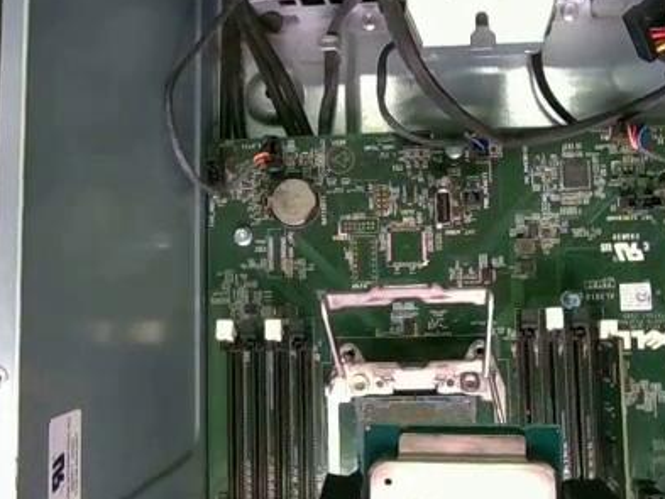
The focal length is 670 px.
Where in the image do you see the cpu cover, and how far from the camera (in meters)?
[410,310], 0.289 meters

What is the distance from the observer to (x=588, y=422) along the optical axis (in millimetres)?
272

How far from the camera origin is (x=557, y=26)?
294 mm

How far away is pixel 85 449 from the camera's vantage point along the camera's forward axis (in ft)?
0.672

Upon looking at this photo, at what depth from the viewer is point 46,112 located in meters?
0.183

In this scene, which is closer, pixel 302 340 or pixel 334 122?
pixel 302 340

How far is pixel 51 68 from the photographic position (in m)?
0.186

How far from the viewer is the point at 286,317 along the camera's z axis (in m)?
0.296

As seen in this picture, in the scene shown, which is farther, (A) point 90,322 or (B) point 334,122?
(B) point 334,122

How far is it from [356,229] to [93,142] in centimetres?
12.0

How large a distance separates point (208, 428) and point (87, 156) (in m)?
0.142

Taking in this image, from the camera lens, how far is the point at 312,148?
11.75 inches

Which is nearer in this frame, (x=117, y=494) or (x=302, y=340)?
(x=117, y=494)

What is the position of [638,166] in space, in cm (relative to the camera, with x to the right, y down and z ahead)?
(13.2, -3.6, 27.6)

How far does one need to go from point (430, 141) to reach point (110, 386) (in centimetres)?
14.4

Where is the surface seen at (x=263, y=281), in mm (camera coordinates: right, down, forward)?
(-30, 14, 299)

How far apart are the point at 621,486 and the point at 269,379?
153 millimetres

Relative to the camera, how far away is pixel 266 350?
29.3 cm
